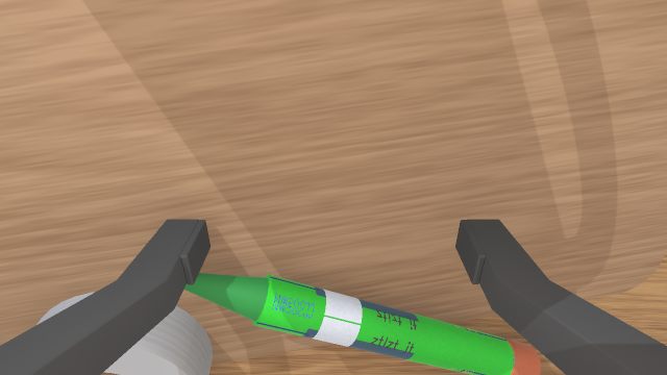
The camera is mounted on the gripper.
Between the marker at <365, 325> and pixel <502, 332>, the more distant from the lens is pixel <502, 332>.
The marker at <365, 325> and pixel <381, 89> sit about 7.1 cm from each other.
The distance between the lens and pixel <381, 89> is 9.8 cm.
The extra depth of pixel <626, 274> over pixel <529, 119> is 3.4 cm.
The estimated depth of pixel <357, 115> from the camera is 10.0 cm.
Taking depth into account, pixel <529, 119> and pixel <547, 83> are 1.0 cm apart.
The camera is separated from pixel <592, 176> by 11.8 cm.
